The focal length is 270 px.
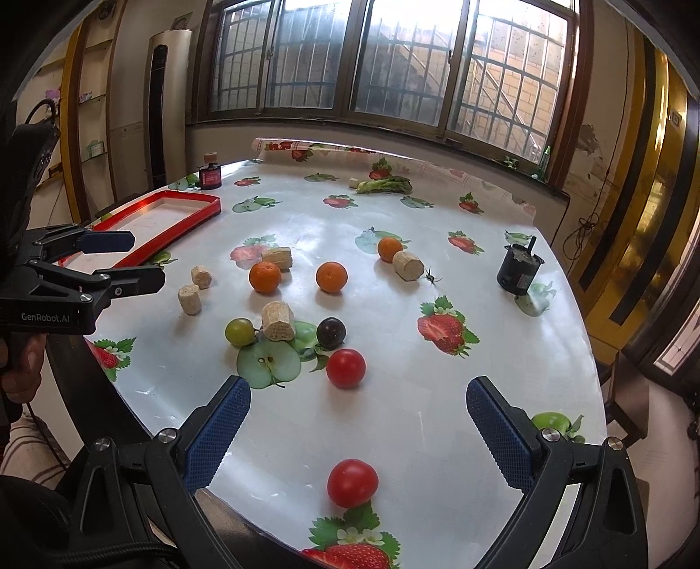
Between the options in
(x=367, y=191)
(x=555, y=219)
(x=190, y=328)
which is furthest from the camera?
(x=555, y=219)

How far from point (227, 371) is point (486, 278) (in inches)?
15.05

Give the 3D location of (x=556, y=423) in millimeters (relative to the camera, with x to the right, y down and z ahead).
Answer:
(197, 120, 192)

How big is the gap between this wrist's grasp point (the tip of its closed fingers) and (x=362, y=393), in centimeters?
9.8

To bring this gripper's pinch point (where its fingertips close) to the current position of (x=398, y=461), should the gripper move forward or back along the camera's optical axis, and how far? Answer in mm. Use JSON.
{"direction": "forward", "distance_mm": 45}

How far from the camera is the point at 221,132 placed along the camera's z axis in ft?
5.205

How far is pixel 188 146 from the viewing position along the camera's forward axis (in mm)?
1735

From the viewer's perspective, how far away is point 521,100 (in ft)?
3.292

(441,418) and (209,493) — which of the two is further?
(441,418)

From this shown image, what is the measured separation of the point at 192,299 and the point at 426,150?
4.599ft

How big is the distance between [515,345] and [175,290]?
41.9 cm

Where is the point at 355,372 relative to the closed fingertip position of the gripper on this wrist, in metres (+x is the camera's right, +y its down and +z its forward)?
(-0.002, 0.019, 0.078)

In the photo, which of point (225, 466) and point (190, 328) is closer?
point (225, 466)

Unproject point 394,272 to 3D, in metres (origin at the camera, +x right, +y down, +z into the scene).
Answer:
(0.051, -0.039, 0.365)

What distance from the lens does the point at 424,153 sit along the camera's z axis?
1.265 metres

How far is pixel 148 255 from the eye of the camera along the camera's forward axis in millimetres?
303

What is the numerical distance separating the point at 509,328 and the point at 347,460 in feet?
0.862

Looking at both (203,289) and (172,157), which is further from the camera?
(172,157)

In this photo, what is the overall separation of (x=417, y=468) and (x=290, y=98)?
213.8cm

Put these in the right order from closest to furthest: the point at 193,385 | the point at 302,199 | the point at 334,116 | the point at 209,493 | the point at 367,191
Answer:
the point at 209,493 < the point at 193,385 < the point at 302,199 < the point at 367,191 < the point at 334,116

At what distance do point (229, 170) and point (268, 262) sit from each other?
0.569 meters

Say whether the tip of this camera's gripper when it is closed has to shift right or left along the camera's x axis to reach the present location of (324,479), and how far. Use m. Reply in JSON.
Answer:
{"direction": "left", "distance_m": 0.024}

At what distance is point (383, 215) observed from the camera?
0.513 meters

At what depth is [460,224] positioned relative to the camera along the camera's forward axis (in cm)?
55.9

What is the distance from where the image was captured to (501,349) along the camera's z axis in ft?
0.908

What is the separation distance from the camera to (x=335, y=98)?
1328mm

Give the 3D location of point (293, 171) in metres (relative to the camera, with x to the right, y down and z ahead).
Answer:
(-0.188, -0.383, 0.712)
